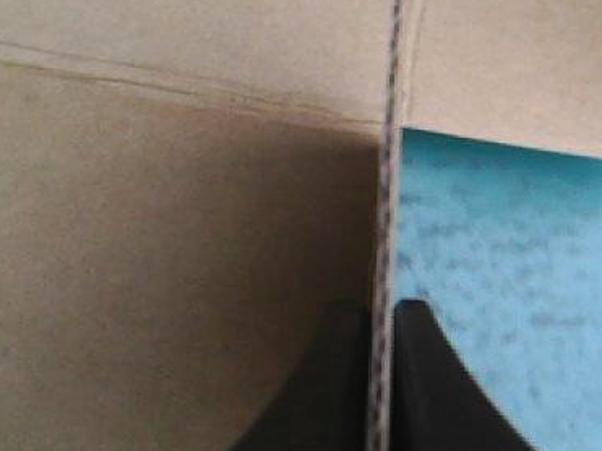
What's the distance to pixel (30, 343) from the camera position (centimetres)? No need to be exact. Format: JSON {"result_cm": 18}
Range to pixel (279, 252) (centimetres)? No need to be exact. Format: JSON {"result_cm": 19}
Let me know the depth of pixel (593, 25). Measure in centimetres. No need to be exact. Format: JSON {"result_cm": 20}
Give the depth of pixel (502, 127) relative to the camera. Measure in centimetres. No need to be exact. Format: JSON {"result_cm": 19}
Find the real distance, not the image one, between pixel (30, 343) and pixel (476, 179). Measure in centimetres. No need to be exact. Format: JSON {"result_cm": 11}
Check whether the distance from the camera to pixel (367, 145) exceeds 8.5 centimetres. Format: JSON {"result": true}
